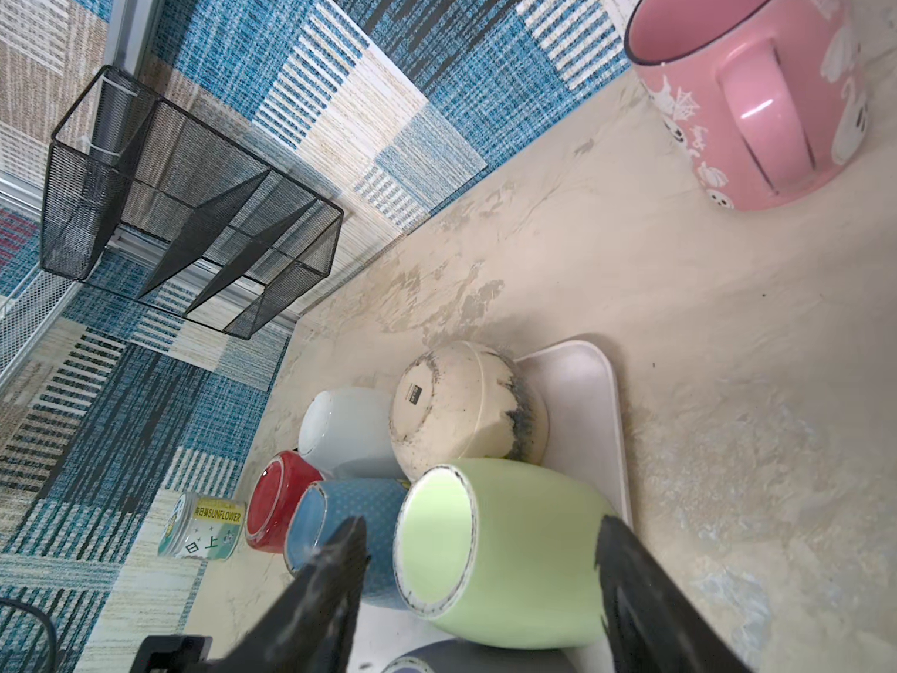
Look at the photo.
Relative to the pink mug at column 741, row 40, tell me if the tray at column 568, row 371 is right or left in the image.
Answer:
Left
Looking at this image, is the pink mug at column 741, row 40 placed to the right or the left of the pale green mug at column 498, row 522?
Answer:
Right
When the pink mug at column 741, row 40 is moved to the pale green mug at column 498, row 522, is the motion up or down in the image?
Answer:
Down
